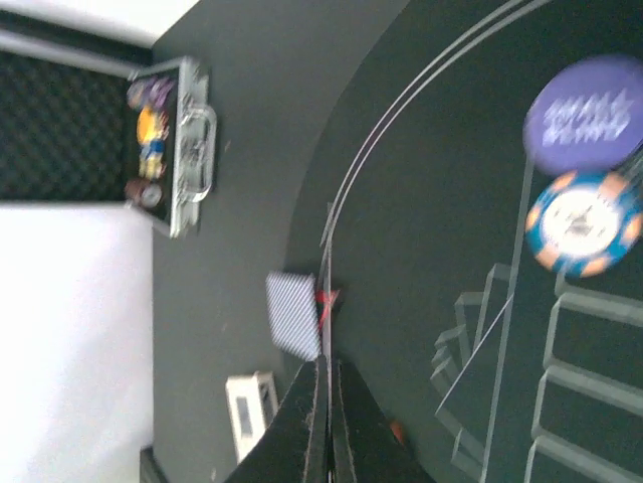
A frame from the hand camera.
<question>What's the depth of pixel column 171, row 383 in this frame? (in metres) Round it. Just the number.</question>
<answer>0.61</answer>
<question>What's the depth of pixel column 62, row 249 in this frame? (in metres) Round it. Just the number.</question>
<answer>0.63</answer>
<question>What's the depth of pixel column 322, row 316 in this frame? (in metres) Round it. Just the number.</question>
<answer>0.29</answer>
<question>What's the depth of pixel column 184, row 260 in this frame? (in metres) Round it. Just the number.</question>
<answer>0.55</answer>
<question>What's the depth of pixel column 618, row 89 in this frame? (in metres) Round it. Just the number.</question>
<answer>0.16</answer>
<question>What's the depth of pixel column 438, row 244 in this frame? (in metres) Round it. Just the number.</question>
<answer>0.23</answer>
